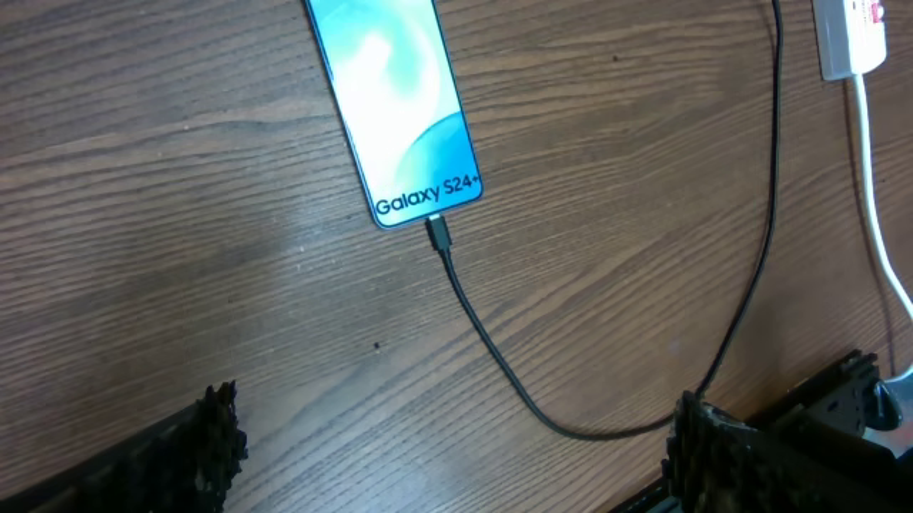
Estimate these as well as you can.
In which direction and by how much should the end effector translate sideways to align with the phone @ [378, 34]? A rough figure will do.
0.05 m left.
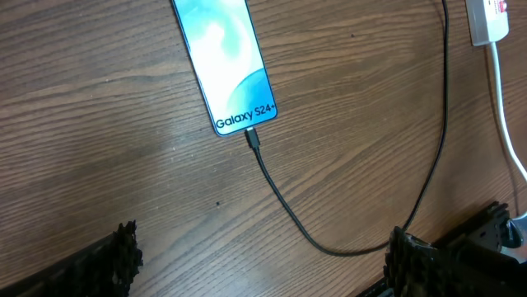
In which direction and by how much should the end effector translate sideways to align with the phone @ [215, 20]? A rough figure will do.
0.05 m left.
